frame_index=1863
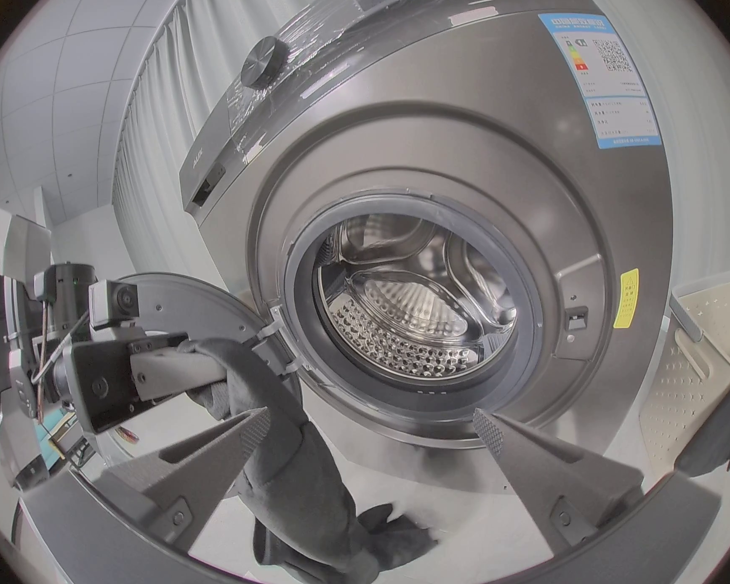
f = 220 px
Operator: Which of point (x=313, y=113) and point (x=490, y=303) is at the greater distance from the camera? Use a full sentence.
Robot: Of point (x=313, y=113) and point (x=490, y=303), the more distant from the viewpoint is point (x=490, y=303).
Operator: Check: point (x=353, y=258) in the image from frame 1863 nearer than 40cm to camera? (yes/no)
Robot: No
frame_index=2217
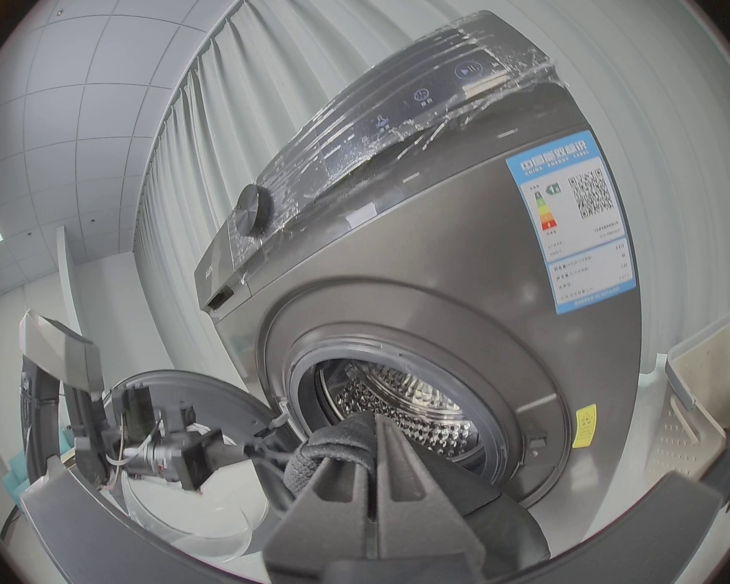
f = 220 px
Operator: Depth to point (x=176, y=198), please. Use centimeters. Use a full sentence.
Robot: The camera depth at point (x=176, y=198) is 142.6cm.
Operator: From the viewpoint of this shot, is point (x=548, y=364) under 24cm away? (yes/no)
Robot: Yes
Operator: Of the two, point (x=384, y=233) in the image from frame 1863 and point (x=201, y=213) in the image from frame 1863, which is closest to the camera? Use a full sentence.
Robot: Checking point (x=384, y=233) in the image from frame 1863 against point (x=201, y=213) in the image from frame 1863, the one with less depth is point (x=201, y=213) in the image from frame 1863.
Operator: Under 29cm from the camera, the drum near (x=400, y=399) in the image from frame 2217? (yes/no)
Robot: No
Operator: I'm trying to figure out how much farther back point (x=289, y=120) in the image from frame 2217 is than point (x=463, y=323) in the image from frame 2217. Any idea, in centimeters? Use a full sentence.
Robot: With point (x=463, y=323) in the image from frame 2217 set to zero depth, point (x=289, y=120) in the image from frame 2217 sits at 61.7cm.
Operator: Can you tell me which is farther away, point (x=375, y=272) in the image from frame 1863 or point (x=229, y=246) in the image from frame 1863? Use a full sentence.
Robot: Depth comparison of point (x=375, y=272) in the image from frame 1863 and point (x=229, y=246) in the image from frame 1863: the farther is point (x=375, y=272) in the image from frame 1863.
